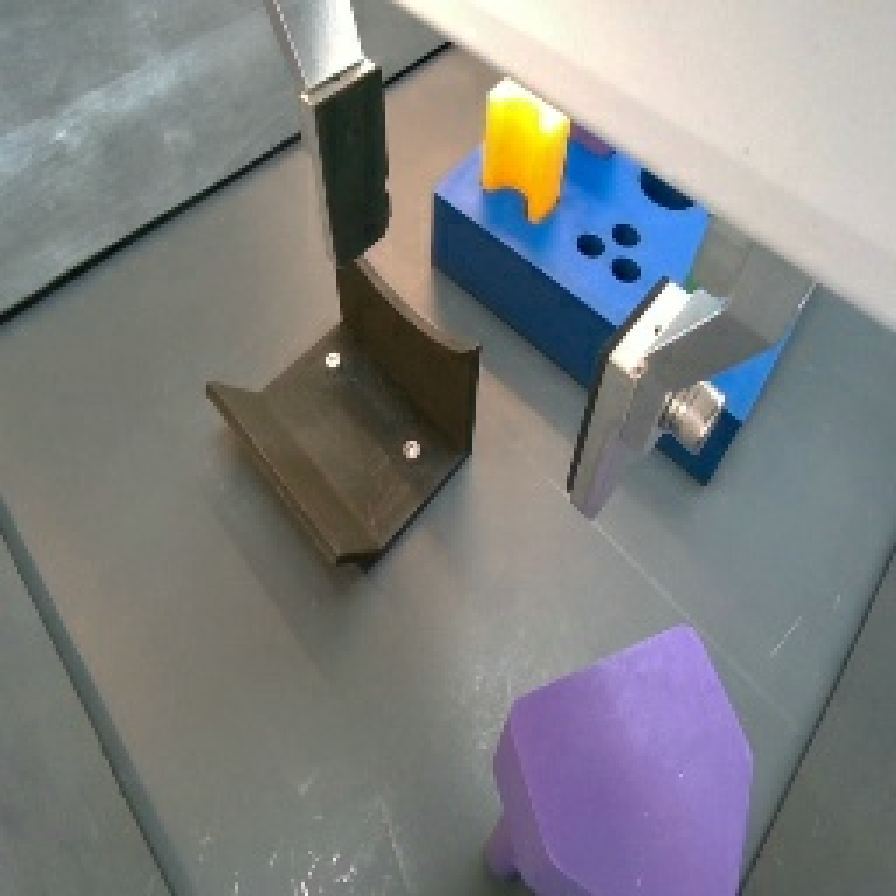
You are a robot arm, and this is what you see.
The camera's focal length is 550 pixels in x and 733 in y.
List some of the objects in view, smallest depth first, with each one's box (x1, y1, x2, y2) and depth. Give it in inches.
1. purple block: [486, 626, 752, 896], 4.9 in
2. blue block with holes: [434, 144, 780, 483], 13.4 in
3. black plastic bracket: [206, 262, 480, 564], 13.5 in
4. yellow plastic piece: [483, 80, 570, 224], 14.1 in

